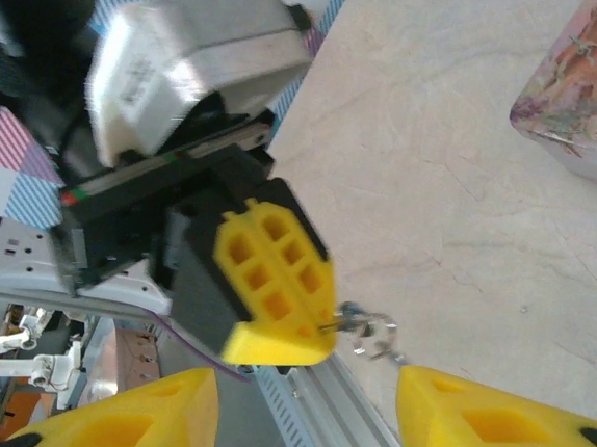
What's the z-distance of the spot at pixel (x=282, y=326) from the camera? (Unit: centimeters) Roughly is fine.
The depth is 14 cm.
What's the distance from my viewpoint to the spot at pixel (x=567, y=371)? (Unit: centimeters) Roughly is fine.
It's 28 cm away.
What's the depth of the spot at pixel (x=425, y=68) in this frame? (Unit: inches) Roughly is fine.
19 in or so.
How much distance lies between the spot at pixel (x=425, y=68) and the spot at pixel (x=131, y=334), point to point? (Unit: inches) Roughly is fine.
30 in
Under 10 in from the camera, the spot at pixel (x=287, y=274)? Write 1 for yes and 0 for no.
1
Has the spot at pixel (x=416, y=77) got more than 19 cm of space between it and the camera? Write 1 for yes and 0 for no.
1
